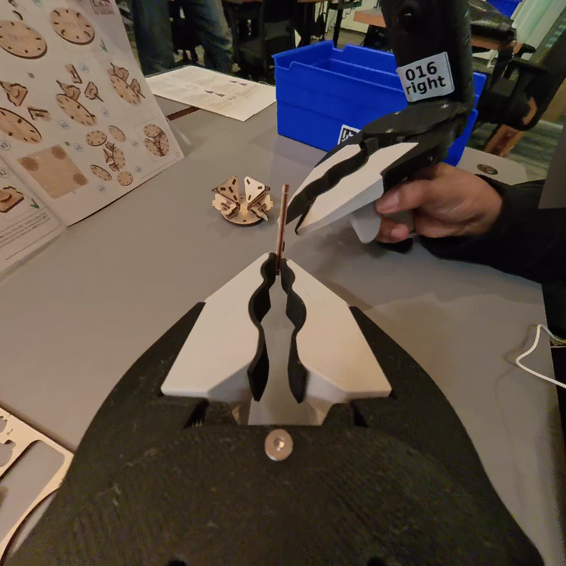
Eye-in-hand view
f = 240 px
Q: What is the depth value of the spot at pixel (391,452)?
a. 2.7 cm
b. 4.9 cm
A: b. 4.9 cm
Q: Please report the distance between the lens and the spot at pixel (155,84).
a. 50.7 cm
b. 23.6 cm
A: a. 50.7 cm
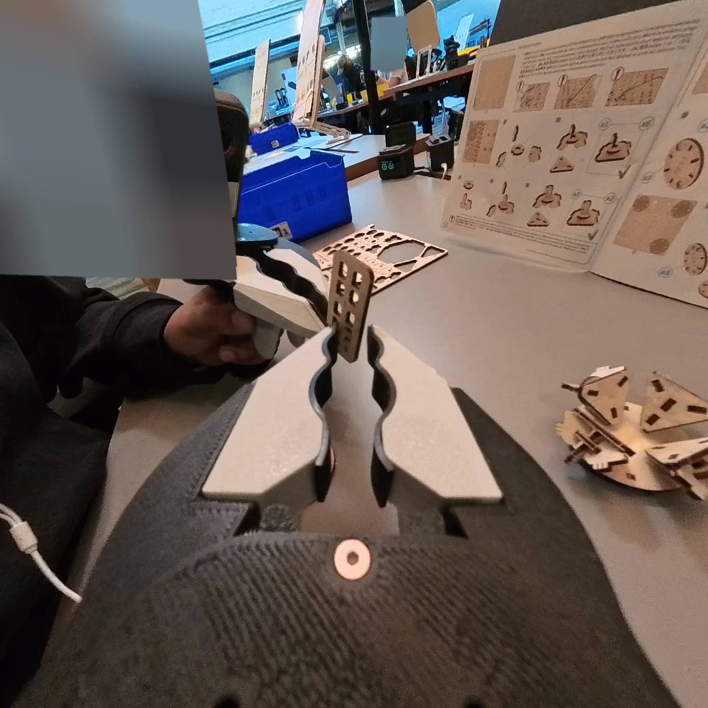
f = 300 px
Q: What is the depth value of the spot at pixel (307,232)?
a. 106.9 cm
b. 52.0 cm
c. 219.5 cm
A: b. 52.0 cm
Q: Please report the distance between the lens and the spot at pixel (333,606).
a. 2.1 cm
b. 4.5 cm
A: b. 4.5 cm
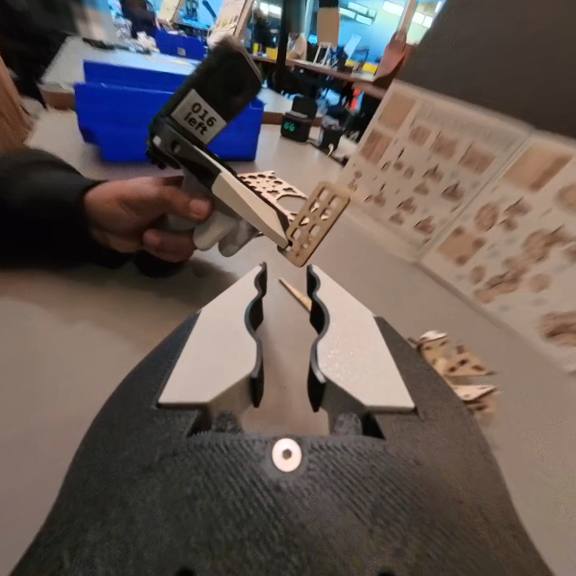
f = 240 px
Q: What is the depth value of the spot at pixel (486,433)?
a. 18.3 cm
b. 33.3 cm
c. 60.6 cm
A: a. 18.3 cm
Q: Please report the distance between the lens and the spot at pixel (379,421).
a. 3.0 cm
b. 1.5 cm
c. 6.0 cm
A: c. 6.0 cm
